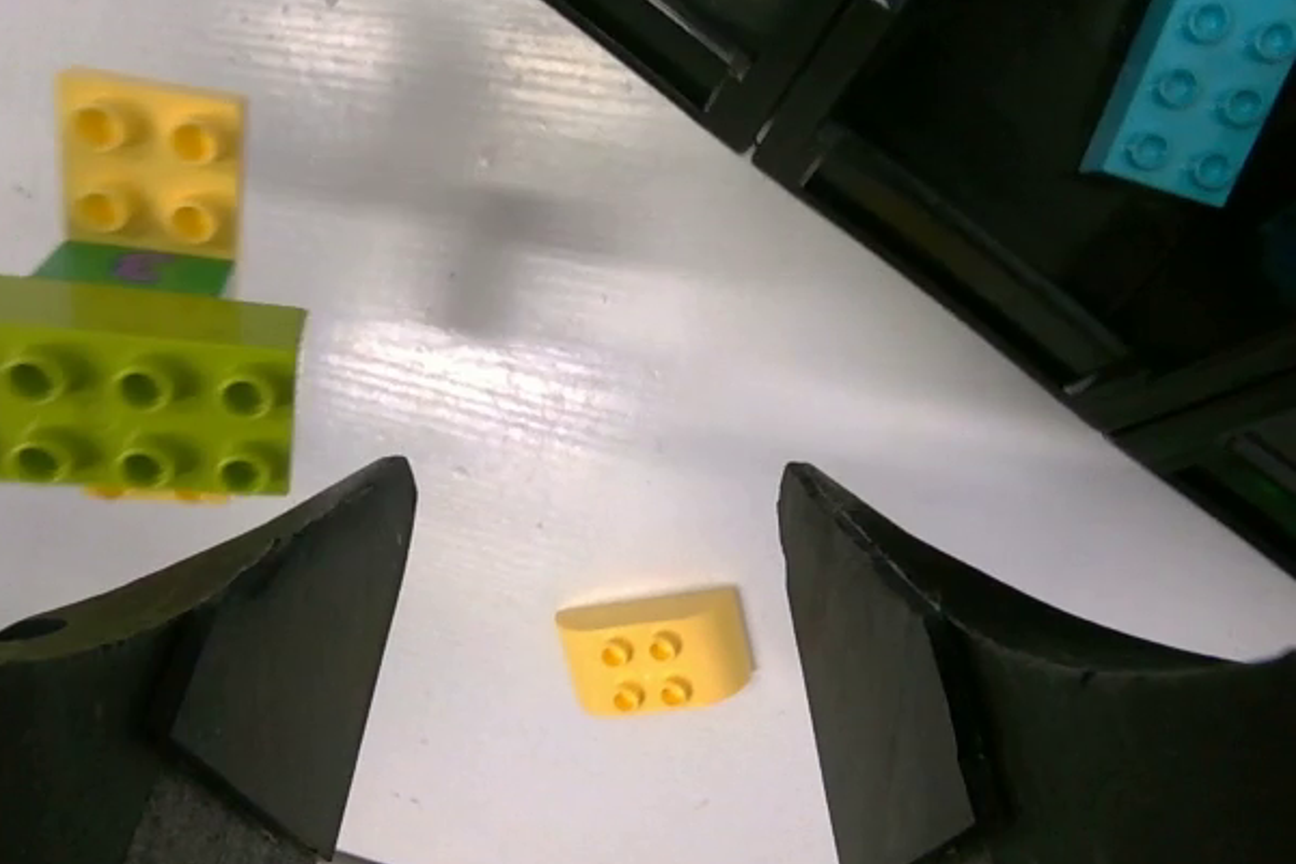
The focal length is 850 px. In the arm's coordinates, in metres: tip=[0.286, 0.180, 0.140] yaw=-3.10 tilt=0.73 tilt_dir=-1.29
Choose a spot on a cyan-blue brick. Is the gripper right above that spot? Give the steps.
Cyan-blue brick: pixel (1206, 65)
Spot straight below the gripper: (694, 369)
Gap right in the picture ≈ 0.132 m
Gap up in the picture ≈ 0.085 m
Picture right, in the arm's axes = (cos(yaw), sin(yaw)) = (cos(-3.10), sin(-3.10)) = (-0.999, -0.042)
Picture up, in the arm's axes = (-sin(yaw), cos(yaw)) = (0.042, -0.999)
Move = gap right × picture right + gap up × picture up = 0.132 × (-0.999, -0.042) + 0.085 × (0.042, -0.999) = (-0.128, -0.090) m
New position = tip + move = (0.286, 0.180) + (-0.128, -0.090) = (0.158, 0.090) m
Length of the move = √((-0.128)² + (-0.090)²) = 0.156 m
Lined up (within 0.02 m)? 0.156 ≥ 0.02, so no
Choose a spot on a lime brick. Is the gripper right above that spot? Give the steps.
Lime brick: pixel (52, 380)
Spot straight below the gripper: (694, 369)
Gap right in the picture ≈ -0.080 m
Gap up in the picture ≈ 0.019 m
Picture right, in the arm's axes = (cos(yaw), sin(yaw)) = (cos(-3.10), sin(-3.10)) = (-0.999, -0.042)
Picture up, in the arm's axes = (-sin(yaw), cos(yaw)) = (0.042, -0.999)
Move = gap right × picture right + gap up × picture up = -0.080 × (-0.999, -0.042) + 0.019 × (0.042, -0.999) = (0.081, -0.016) m
New position = tip + move = (0.286, 0.180) + (0.081, -0.016) = (0.367, 0.164) m
Length of the move = √(0.081² + (-0.016)²) = 0.083 m
Lined up (within 0.02 m)? 0.083 ≥ 0.02, so no
